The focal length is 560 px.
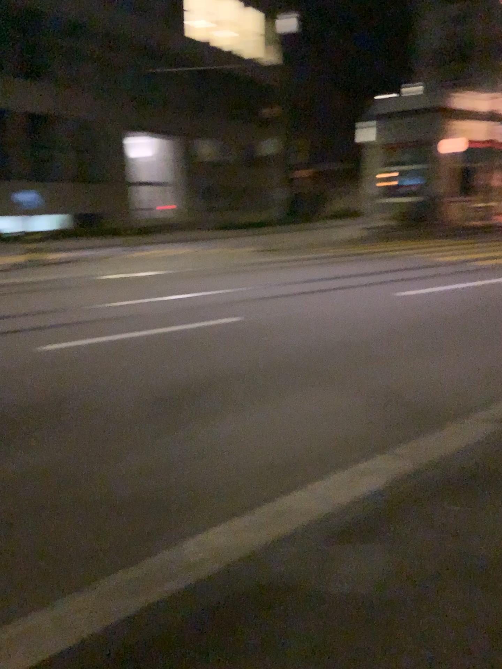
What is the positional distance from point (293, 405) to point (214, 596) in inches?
96.0

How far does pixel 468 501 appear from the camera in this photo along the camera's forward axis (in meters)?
2.92

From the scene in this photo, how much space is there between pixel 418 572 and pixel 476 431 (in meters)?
1.60

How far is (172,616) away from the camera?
7.25ft

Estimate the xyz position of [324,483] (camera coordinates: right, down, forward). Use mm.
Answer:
(431, 907, 3260)

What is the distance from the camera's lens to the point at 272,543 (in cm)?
268

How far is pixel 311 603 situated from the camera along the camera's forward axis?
7.38ft

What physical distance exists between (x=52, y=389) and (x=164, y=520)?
2.34m

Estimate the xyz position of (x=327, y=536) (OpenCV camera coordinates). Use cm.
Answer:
(37, 101, 271)

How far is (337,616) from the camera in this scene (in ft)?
7.14

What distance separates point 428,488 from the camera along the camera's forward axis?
3.09 meters

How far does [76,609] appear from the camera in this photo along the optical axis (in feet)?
7.56

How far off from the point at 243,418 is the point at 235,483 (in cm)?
105

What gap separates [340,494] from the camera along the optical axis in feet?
10.2

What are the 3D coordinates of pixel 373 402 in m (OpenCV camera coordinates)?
(1.02, 0.62, 4.62)

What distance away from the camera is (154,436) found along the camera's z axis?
4.16 m

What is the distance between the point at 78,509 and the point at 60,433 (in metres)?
1.12
